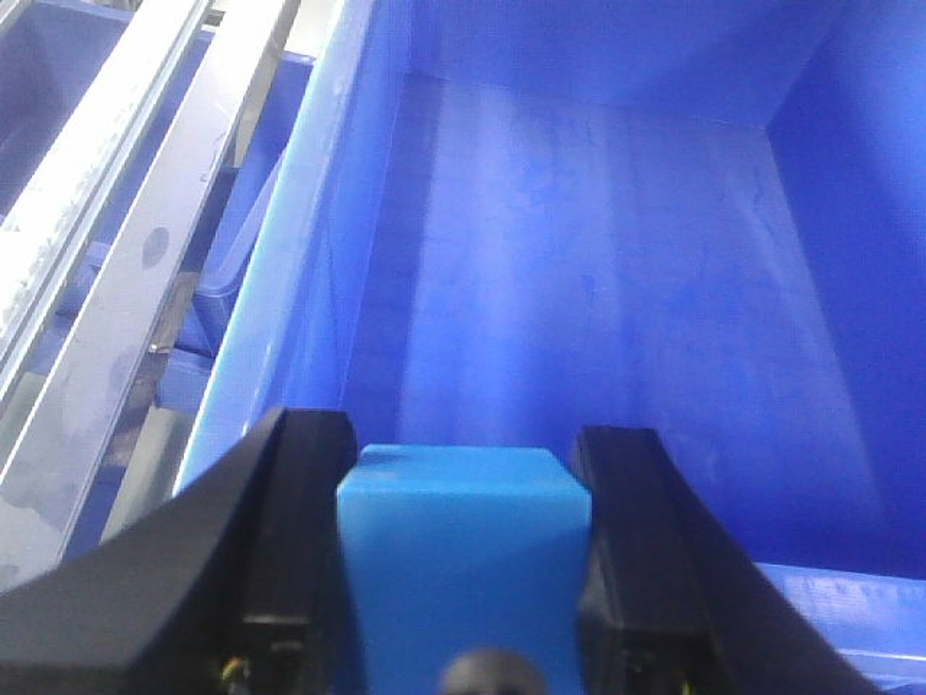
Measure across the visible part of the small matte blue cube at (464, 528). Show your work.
Actual size ≈ 2.9 cm
Edges: (464, 448), (464, 652)
Apparent size = 652 - 448 = 204 px
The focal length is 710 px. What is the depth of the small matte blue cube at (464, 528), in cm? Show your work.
Depth = focal length × actual size / apparent size = 710 × 2.9 / 204 = 10.1 cm
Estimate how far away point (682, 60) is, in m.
0.560
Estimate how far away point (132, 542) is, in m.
0.077
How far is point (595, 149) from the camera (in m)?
0.559
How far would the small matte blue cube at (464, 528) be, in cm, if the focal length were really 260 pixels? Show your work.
Depth = focal length × actual size / apparent size = 260 × 2.9 / 204 = 3.7 cm
